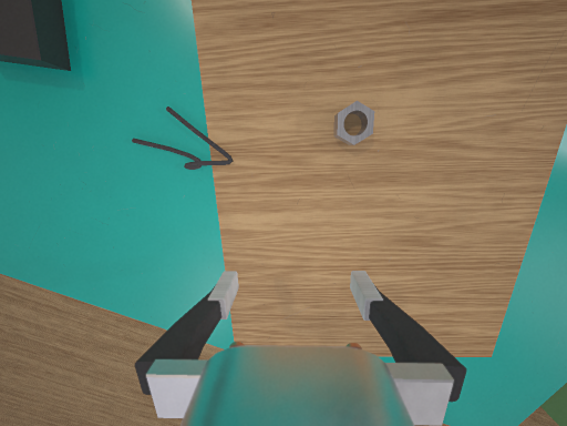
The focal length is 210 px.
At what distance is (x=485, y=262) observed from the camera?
193mm

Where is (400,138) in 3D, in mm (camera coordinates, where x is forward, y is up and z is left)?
(165, 59, -92)

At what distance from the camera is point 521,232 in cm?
18.3

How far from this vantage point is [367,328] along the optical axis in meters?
0.218

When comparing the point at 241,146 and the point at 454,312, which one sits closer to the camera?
the point at 241,146

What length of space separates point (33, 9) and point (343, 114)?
0.210 metres

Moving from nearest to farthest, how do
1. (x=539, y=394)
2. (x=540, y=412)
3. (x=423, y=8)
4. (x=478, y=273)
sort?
(x=423, y=8) → (x=478, y=273) → (x=539, y=394) → (x=540, y=412)

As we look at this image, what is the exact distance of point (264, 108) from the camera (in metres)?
0.162

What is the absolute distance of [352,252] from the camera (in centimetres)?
19.4

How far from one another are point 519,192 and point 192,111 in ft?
0.903

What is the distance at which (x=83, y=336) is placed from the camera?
1.476 m

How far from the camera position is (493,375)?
9.08 inches

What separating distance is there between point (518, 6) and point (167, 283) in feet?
1.151

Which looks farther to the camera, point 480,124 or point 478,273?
point 478,273

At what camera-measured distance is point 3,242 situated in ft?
0.669

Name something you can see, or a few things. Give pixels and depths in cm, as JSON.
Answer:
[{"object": "nut", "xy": [364, 119], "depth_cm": 15.4}, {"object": "box", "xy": [33, 33], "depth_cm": 13.5}]

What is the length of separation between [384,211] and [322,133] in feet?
0.279

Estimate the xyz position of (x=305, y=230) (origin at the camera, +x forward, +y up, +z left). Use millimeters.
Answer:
(190, -16, -20)
